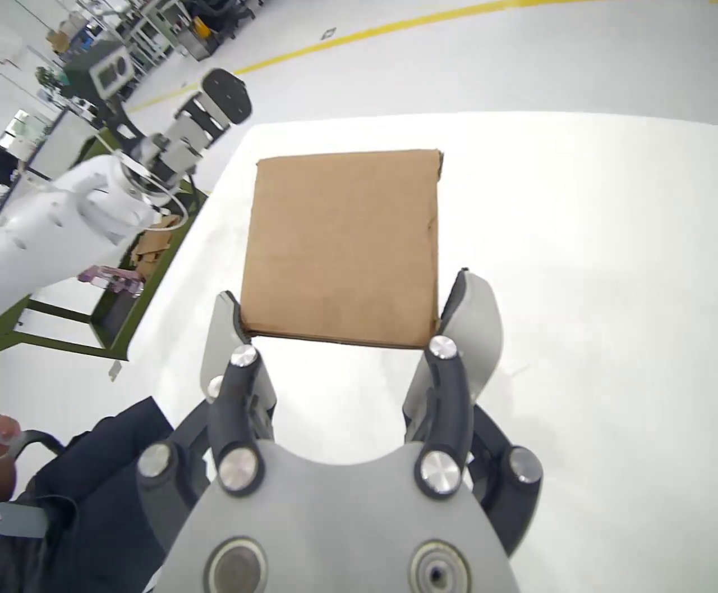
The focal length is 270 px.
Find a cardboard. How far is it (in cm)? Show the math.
Position in the image: (343, 260)
Opposite edges: (248, 244), (437, 249)
Span in pixels = √((437 − 248)² + (249 − 244)²) = 189 px
Real span ≈ 7.3 cm
Depth = focal length × real span / span in pixels = 270 × 7.3 / 189 = 10.4 cm
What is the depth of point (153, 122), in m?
2.737
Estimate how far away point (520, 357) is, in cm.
23.4
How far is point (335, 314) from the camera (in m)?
0.095
